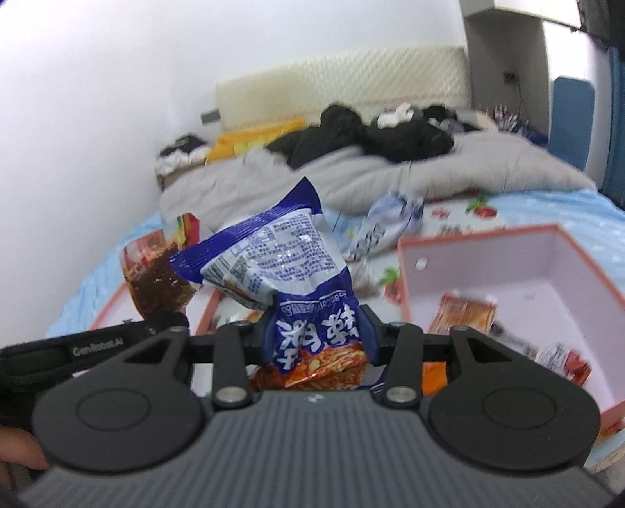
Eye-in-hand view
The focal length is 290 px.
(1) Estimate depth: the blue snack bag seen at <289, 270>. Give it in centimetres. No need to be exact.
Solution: 14 centimetres
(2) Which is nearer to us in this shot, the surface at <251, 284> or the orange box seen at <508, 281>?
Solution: the surface at <251, 284>
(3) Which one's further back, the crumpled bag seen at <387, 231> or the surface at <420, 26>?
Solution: the surface at <420, 26>
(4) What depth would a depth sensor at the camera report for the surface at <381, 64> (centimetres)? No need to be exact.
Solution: 163 centimetres
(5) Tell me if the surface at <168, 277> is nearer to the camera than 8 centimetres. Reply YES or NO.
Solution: NO
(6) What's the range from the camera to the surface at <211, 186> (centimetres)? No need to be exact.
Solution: 112 centimetres
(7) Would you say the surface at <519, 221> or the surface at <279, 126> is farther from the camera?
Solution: the surface at <279, 126>
